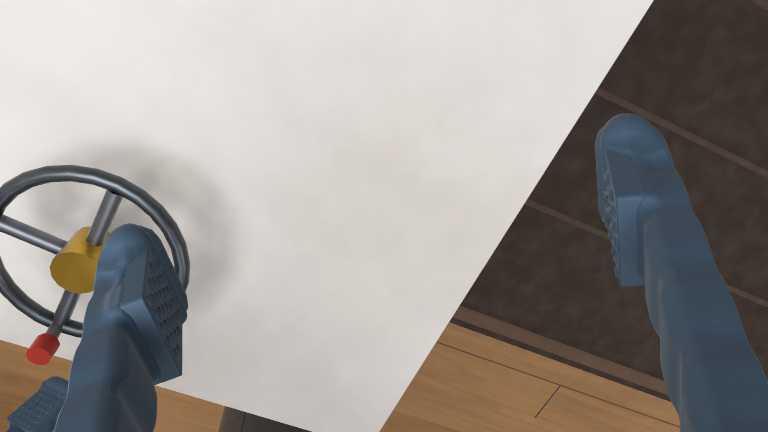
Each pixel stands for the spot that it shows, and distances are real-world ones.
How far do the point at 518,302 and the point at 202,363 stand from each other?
1039 mm

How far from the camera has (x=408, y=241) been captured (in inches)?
20.64

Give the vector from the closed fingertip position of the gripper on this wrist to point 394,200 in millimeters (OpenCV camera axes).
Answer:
(10, -13, 328)

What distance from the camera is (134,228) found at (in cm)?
16.6

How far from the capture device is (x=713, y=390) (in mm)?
85

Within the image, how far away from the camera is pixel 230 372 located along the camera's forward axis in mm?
586

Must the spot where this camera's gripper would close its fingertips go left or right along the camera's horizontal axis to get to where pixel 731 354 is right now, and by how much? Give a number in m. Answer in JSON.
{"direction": "right", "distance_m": 0.054}

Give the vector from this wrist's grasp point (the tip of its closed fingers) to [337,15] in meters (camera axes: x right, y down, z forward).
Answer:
(-0.032, -0.145, 0.256)

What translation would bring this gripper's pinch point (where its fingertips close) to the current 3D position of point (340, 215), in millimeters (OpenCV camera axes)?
(-36, -1, 333)

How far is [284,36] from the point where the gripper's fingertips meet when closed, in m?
0.302

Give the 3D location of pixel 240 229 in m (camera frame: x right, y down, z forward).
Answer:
(-0.123, 0.012, 0.512)

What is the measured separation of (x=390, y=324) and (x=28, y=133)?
1.126 feet

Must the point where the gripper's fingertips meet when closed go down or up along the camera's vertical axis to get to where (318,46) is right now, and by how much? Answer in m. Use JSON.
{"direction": "up", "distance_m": 0.126}

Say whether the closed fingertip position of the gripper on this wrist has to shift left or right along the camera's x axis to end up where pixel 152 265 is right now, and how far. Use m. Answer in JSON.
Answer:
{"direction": "left", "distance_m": 0.060}

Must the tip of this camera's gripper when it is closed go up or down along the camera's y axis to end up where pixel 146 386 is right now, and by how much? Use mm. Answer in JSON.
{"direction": "down", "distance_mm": 38}

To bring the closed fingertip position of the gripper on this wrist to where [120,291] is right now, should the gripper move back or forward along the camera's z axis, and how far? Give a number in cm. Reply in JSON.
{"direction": "back", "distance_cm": 3.1}

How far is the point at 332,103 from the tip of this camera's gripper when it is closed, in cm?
30.2

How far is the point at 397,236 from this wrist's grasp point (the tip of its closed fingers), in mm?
345

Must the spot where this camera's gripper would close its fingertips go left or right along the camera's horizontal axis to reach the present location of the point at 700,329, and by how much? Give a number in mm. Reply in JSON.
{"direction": "right", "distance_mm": 52}

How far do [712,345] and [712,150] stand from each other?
1.393 metres
